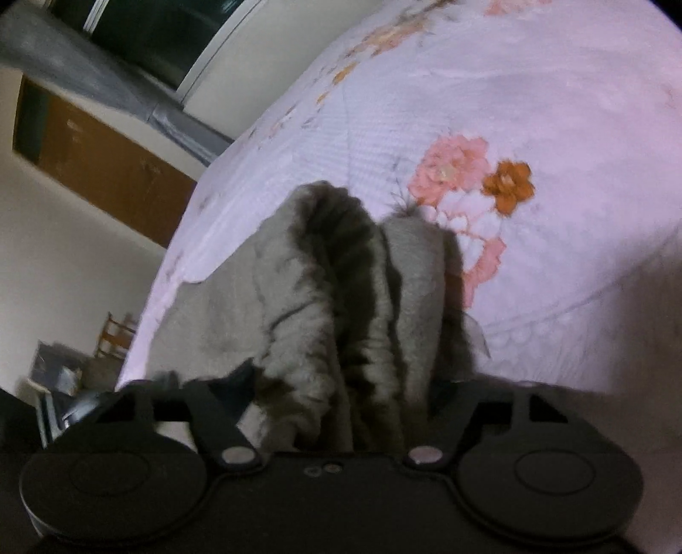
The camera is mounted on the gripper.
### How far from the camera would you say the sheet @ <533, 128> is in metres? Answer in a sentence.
I'd estimate 0.12 meters.

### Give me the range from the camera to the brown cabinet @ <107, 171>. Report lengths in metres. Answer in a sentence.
It's roughly 1.75 meters from the lens.

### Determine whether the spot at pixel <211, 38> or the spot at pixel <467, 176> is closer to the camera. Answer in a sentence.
The closer one is the spot at pixel <467, 176>.

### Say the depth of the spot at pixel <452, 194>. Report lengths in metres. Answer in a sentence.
Its depth is about 0.15 meters.

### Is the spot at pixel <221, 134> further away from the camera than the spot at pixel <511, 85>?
Yes.

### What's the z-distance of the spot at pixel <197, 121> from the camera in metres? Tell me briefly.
Maybe 1.54 meters.

